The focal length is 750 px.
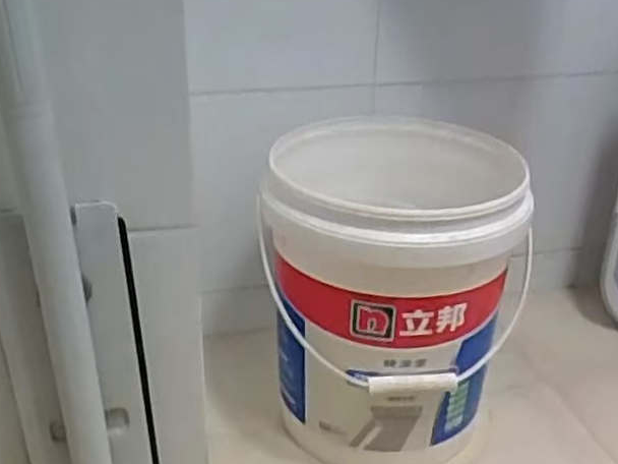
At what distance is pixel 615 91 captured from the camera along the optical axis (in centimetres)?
118.7

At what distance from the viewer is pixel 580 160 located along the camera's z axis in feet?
4.033

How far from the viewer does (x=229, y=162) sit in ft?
3.827

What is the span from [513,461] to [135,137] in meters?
0.671

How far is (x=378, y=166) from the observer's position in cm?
98.8

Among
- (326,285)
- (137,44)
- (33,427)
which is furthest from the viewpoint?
(137,44)

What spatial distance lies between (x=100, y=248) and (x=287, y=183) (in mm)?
236

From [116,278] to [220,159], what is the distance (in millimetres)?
584

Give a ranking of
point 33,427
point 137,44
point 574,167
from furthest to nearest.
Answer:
point 574,167
point 137,44
point 33,427

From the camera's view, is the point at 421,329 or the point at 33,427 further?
the point at 421,329

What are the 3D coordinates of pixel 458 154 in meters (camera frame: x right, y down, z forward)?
(0.196, -0.102, 0.974)

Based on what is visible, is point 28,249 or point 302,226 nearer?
point 28,249

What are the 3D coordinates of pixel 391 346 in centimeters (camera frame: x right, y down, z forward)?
(9.0, 12.4, 80.7)

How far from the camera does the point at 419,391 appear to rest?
2.738ft

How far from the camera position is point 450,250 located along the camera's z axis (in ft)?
2.431

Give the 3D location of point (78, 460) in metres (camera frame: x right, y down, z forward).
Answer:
(-0.206, 0.204, 0.669)

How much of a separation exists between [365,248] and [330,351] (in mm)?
143

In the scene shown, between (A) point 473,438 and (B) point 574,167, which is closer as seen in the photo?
(A) point 473,438

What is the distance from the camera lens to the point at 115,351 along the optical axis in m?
0.627

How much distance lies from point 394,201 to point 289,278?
256 mm

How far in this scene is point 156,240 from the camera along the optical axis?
2.076 ft

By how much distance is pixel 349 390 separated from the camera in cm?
83.3

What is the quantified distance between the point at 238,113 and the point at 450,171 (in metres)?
0.305
